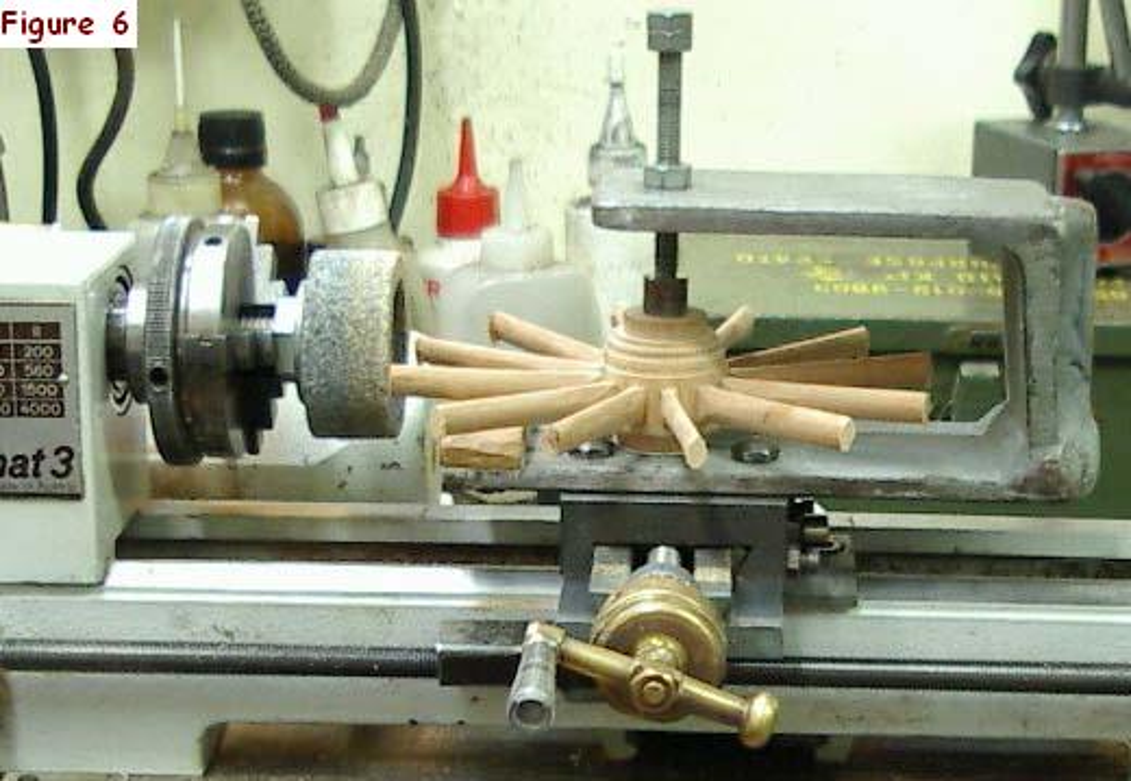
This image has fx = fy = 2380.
[INFO] estimated width of the white bottle cap near (516,231): 2.4 cm
[INFO] the white bottle cap near (516,231) len: 4.1 cm
[INFO] the clear plastic bottle near (581,229) camera distance: 89.3 cm
